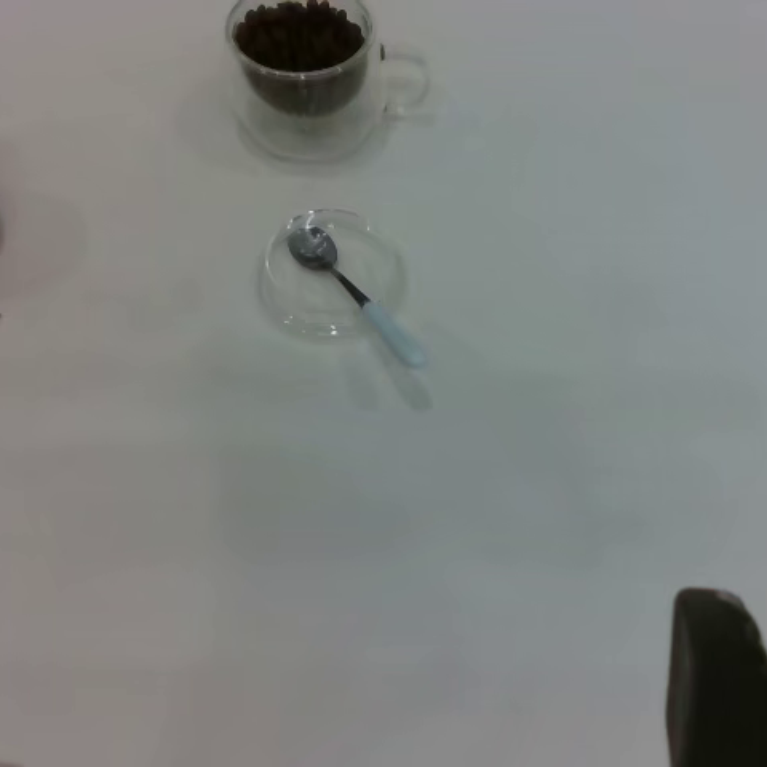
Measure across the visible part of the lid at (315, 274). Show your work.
Physical size ≈ 8.2 cm
Endpoints: (261, 274), (401, 274)
Apparent size = 401 - 261 = 140 px
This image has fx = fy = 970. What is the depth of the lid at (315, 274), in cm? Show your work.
Distance from the camera = focal length · physical size / apparent size = 970 · 8.2 / 140 = 56.8 cm
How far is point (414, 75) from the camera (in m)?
0.660
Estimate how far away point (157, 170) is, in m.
0.602
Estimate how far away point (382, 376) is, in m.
0.538
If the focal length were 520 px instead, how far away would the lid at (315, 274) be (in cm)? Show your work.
Distance from the camera = focal length · physical size / apparent size = 520 · 8.2 / 140 = 30.5 cm
